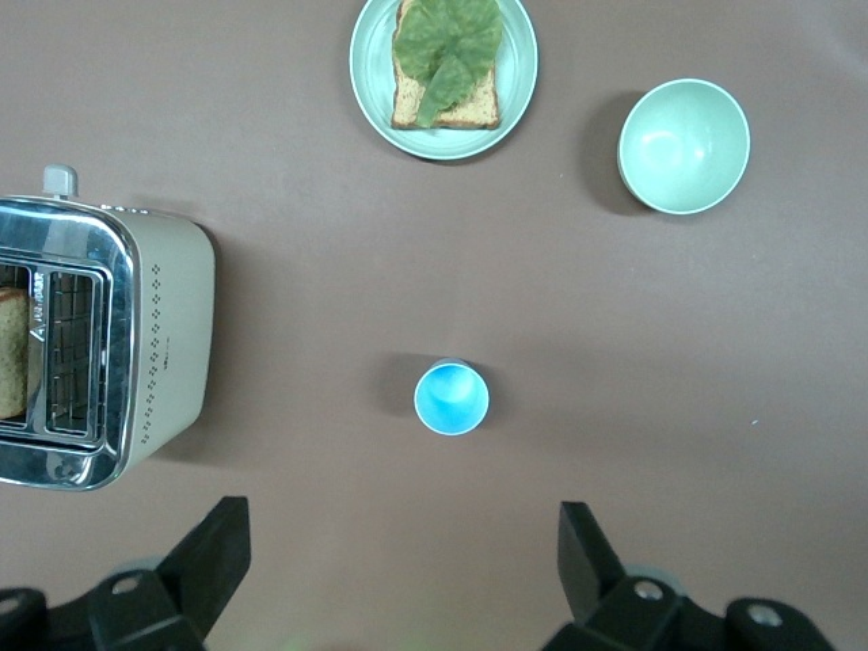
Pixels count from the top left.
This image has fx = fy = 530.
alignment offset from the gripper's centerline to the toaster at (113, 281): 26.1 centimetres left, 8.0 centimetres up.
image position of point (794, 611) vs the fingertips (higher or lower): Lower.
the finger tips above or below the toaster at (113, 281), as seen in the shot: Below.
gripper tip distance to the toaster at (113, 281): 39.0 centimetres.
